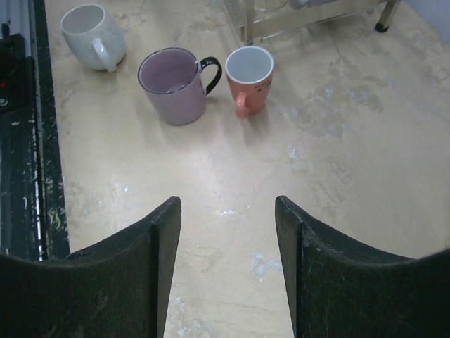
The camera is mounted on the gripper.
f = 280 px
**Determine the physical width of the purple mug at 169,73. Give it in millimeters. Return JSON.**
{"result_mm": 105}

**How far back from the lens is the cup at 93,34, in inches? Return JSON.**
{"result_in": 17.7}

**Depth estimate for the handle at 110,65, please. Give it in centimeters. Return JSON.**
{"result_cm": 47.0}

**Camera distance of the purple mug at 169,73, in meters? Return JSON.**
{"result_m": 0.443}

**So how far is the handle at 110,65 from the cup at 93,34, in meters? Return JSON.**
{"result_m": 0.051}

